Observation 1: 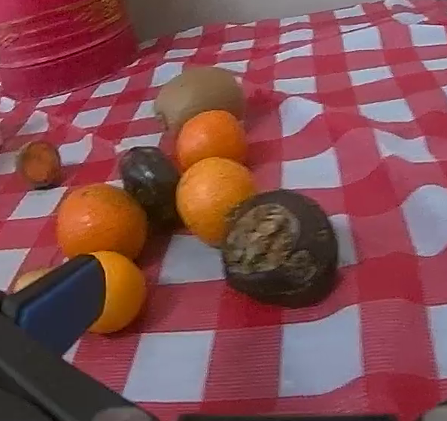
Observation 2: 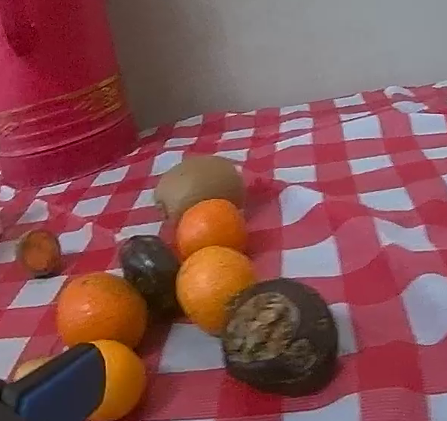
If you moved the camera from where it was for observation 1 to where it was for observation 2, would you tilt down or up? up
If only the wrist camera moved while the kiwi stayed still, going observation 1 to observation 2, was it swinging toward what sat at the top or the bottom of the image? the top
